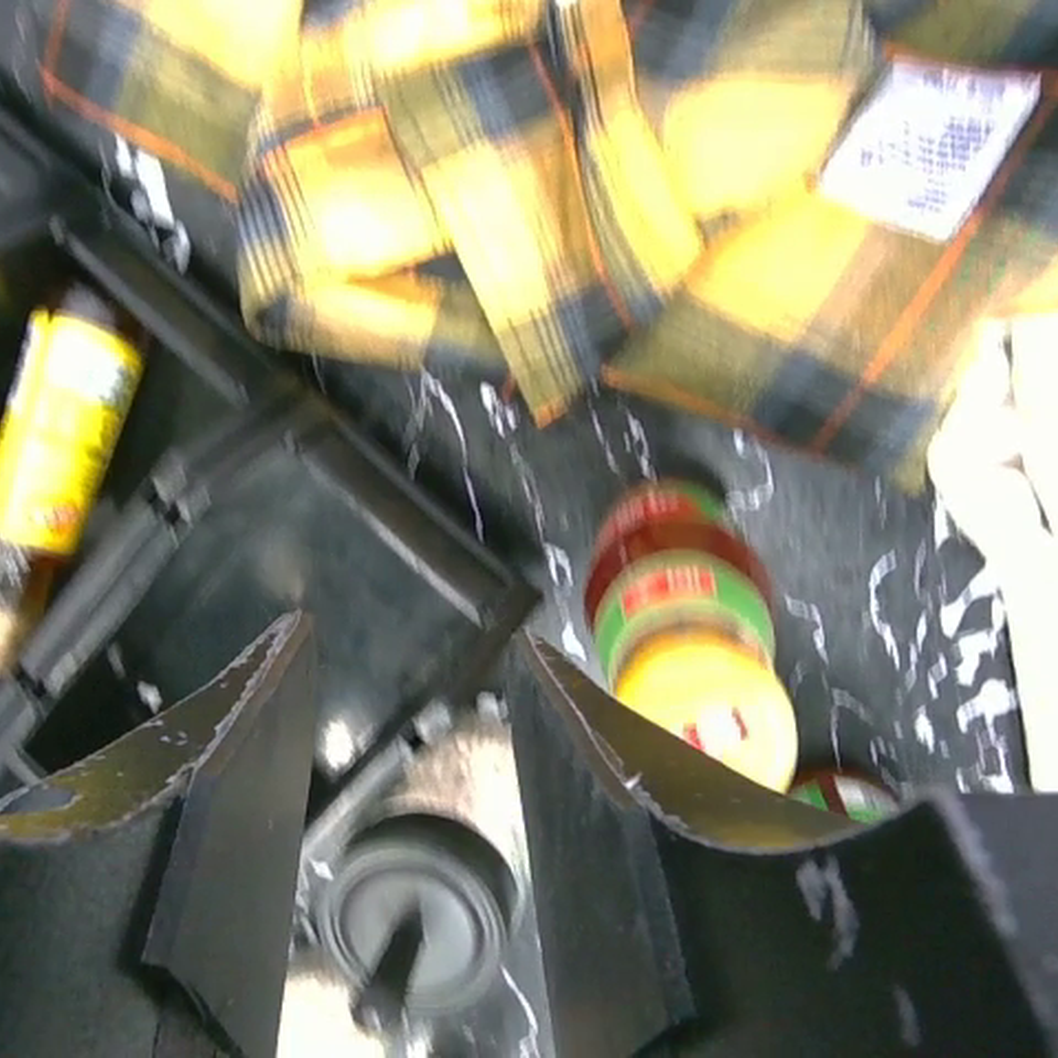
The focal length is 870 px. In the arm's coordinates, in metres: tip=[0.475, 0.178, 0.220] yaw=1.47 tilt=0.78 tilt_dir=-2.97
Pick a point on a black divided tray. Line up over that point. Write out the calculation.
Black divided tray: at (245, 508)
Spot straight below the gripper: (545, 524)
Offset right in the image: about -0.128 m
Offset up in the image: about 0.005 m
Image right, in the arm's axes = (cos(yaw), sin(yaw)) = (cos(1.47), sin(1.47)) = (0.101, 0.995)
Image up, in the arm's axes = (-sin(yaw), cos(yaw)) = (-0.995, 0.101)
Move = offset right * image right + offset up * image up = -0.128 * (0.101, 0.995) + 0.005 * (-0.995, 0.101) = (-0.018, -0.127) m
Target = tip + move = (0.475, 0.178) + (-0.018, -0.127) = (0.457, 0.051) m
Distance to move = sqrt((-0.018)^2 + (-0.127)^2) = 0.128 m
Already lined up (within 0.02 m)? 0.128 >= 0.02, so no
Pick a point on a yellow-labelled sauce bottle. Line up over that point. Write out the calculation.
Yellow-labelled sauce bottle: at (80, 369)
Spot straight below the gripper: (545, 524)
Offset right in the image: about -0.170 m
Offset up in the image: about 0.062 m
Image right, in the arm's axes = (cos(yaw), sin(yaw)) = (cos(1.47), sin(1.47)) = (0.101, 0.995)
Image up, in the arm's axes = (-sin(yaw), cos(yaw)) = (-0.995, 0.101)
Move = offset right * image right + offset up * image up = -0.170 * (0.101, 0.995) + 0.062 * (-0.995, 0.101) = (-0.079, -0.163) m
Target = tip + move = (0.475, 0.178) + (-0.079, -0.163) = (0.396, 0.015) m
Distance to move = sqrt((-0.079)^2 + (-0.163)^2) = 0.181 m
Already lined up (within 0.02 m)? 0.181 >= 0.02, so no
